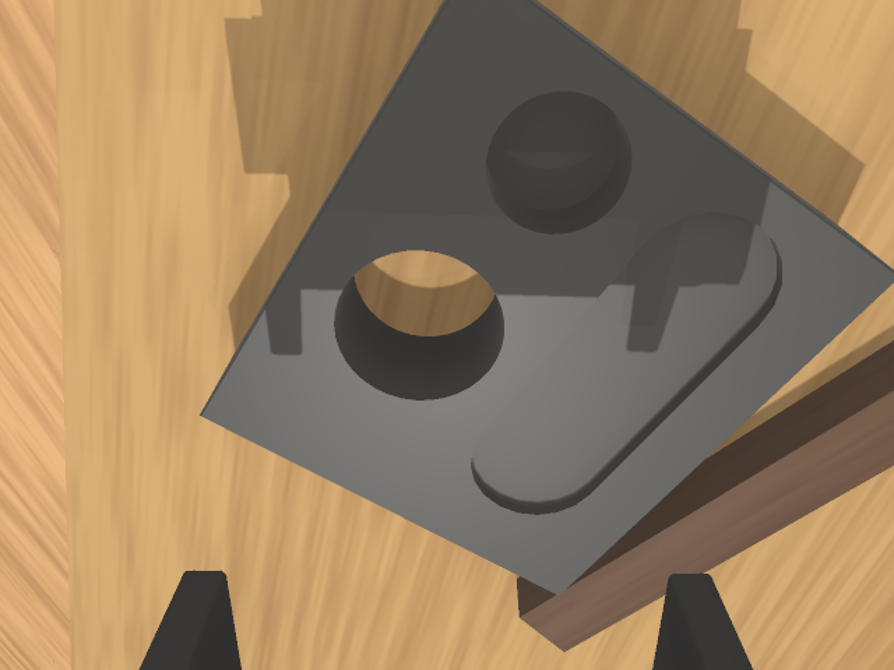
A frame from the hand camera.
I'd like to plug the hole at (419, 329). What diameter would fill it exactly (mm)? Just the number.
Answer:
37
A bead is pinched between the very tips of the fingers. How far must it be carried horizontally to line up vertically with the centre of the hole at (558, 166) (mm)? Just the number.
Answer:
63
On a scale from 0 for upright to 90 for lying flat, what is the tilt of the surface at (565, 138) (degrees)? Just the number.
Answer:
90
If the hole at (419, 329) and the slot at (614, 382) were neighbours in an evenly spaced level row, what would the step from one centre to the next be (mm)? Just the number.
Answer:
45
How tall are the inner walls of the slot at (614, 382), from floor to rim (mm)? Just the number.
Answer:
3
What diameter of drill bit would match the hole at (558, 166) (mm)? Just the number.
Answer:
28
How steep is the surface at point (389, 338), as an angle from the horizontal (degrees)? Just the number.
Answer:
90
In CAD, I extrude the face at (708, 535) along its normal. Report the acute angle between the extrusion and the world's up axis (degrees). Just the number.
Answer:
0
